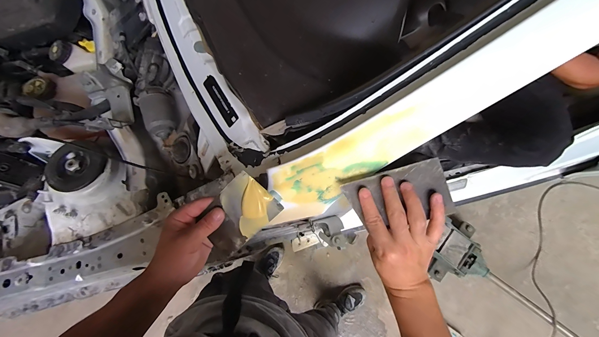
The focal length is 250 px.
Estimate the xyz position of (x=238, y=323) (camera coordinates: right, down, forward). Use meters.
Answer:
(-0.102, 0.259, 0.425)

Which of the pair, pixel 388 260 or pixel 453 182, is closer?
pixel 388 260

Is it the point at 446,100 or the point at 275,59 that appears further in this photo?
the point at 275,59

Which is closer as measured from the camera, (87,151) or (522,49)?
(522,49)

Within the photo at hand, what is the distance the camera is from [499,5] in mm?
265

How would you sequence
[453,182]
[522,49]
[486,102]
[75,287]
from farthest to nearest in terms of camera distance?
[453,182] > [75,287] > [486,102] > [522,49]

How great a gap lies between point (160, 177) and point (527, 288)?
1.65 meters

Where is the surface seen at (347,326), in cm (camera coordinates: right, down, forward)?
(23.0, 76.5, 122.7)

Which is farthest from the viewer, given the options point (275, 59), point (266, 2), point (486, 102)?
point (266, 2)

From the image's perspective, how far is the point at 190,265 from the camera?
1.032 feet

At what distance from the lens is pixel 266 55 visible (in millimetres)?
427

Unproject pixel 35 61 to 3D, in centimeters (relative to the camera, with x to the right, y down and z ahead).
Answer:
(-73.9, -30.0, 71.1)

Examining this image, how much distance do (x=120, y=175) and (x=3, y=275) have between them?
0.30m

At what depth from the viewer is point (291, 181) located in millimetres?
361

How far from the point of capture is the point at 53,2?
1.970 ft

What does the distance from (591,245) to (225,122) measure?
188.7 centimetres

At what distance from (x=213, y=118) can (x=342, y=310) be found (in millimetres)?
1043

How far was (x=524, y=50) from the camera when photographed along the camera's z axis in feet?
0.83

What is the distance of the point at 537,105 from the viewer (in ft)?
2.47

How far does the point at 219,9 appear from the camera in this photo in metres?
0.46

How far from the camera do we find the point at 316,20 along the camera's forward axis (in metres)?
0.48

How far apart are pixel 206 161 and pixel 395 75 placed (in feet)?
1.13

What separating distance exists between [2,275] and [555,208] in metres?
2.14
